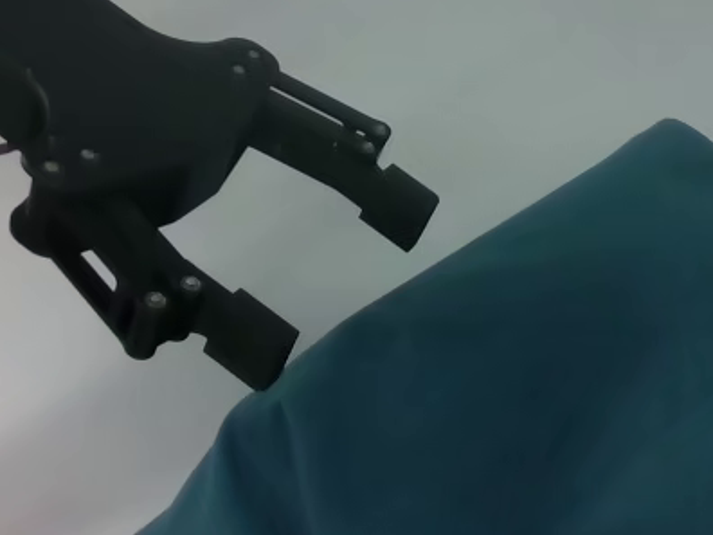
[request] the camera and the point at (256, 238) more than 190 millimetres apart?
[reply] yes
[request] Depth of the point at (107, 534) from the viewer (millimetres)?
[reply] Around 383 millimetres.
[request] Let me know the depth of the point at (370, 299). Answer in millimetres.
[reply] Maybe 431 millimetres.
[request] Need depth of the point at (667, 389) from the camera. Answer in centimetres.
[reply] It's about 36.4 centimetres away.
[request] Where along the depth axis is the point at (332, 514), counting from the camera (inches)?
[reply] 13.9 inches or so.
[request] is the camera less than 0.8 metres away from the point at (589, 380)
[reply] yes
